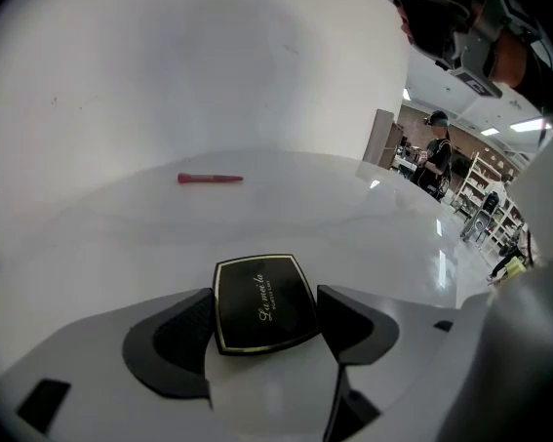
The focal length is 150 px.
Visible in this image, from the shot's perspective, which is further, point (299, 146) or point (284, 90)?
point (299, 146)

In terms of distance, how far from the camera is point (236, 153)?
0.36 m

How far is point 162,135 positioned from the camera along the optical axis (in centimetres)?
23.6

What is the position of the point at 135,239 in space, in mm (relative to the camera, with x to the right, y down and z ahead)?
(-158, 22, 123)

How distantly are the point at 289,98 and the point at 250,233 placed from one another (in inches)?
18.22

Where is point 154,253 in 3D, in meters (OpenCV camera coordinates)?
(-0.120, 0.033, 0.118)

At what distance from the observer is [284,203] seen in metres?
0.21

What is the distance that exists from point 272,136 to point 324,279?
444mm

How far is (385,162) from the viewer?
1.14 m

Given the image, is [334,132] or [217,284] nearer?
[217,284]

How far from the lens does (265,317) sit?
91 mm

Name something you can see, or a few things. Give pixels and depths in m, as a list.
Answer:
- black compact case (260, 299): 0.098 m
- slim red stick (210, 178): 0.230 m

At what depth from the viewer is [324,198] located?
241 mm

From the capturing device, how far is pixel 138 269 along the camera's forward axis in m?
0.10

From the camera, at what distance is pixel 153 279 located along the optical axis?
0.10 m

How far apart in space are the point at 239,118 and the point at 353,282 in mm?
422

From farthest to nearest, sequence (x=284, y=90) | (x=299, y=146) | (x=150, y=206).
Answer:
(x=299, y=146)
(x=284, y=90)
(x=150, y=206)

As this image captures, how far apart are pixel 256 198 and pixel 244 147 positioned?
260mm
